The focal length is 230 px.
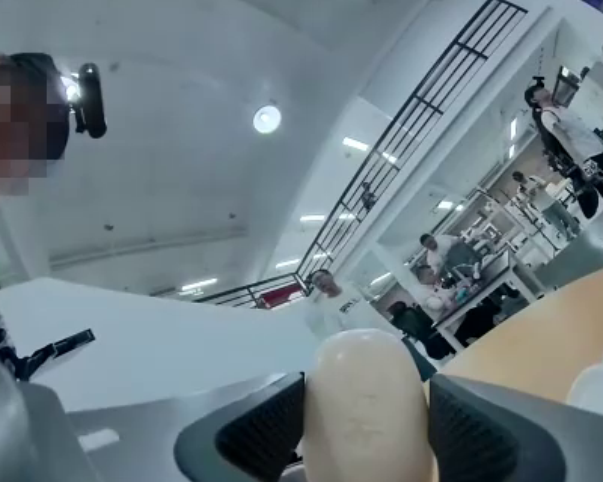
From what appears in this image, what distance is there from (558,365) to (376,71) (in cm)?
468.6

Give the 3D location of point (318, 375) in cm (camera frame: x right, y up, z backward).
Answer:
(0.5, -5.8, -8.9)

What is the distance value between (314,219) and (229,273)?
263.0cm

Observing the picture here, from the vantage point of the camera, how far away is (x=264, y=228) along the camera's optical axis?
18.025 feet

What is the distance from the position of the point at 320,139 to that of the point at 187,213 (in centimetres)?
294.3

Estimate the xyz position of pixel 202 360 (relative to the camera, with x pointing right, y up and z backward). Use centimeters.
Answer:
(-96.7, -106.6, -197.5)

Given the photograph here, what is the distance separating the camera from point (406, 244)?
3934mm

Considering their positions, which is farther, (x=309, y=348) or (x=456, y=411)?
(x=309, y=348)

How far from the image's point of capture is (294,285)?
522.0 centimetres

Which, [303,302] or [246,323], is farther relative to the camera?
[303,302]

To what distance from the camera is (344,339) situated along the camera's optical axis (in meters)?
0.095

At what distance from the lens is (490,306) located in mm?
1613

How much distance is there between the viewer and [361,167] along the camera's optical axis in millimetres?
3770

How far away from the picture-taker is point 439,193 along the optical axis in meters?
3.367

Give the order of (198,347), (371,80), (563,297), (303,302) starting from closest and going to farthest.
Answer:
(563,297), (198,347), (371,80), (303,302)

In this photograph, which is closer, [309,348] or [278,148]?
[309,348]

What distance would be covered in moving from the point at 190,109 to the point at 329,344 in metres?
4.286

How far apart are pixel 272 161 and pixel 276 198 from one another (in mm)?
833

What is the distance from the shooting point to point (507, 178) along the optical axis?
10.674ft

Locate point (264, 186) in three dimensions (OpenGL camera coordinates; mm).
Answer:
(-760, 1106, -4732)

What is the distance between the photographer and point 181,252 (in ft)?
16.807

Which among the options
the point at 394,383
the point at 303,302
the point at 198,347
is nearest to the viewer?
the point at 394,383

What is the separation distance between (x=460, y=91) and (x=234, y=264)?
588.0 centimetres
